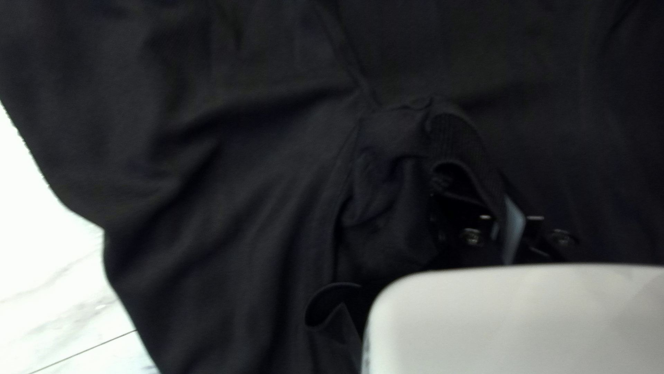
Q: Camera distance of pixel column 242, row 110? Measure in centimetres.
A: 17.9
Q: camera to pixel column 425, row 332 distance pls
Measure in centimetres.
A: 6.8
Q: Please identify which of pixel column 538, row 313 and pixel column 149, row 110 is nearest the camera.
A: pixel column 538, row 313
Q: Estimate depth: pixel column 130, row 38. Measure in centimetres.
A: 15.8
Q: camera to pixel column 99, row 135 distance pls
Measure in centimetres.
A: 16.0
